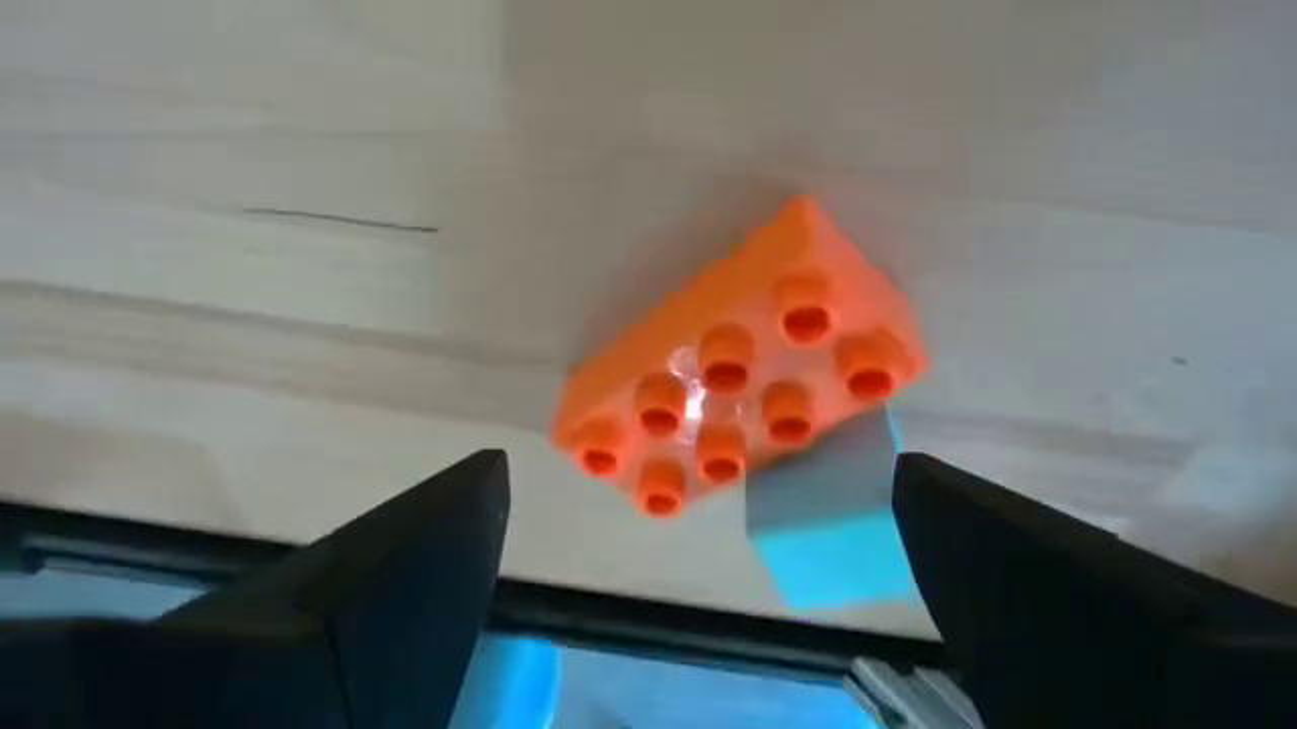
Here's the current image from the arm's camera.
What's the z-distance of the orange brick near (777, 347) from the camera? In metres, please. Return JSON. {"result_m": 0.101}
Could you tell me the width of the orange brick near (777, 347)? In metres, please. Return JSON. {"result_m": 0.034}
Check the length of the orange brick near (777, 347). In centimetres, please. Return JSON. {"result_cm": 5.8}
